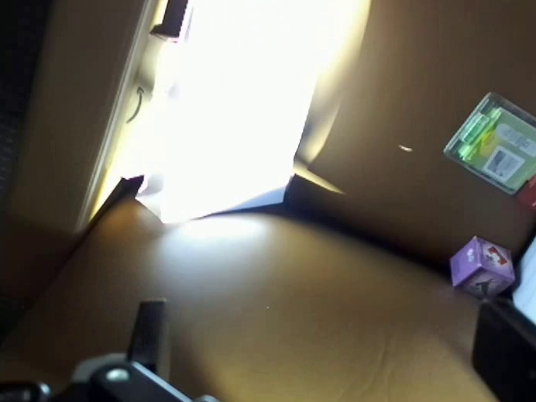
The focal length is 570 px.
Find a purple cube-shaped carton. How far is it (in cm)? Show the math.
Pixel: (483, 267)
Edges: (452, 257), (513, 281)
Span in the image = √((513 - 452)² + (281 - 257)²) = 66 px
Real span ≈ 9.3 cm
Distance from the camera = focal length · real span / span in the image = 570 · 9.3 / 66 = 80.3 cm
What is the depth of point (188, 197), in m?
0.720
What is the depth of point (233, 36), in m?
0.648
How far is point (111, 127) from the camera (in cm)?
61.5
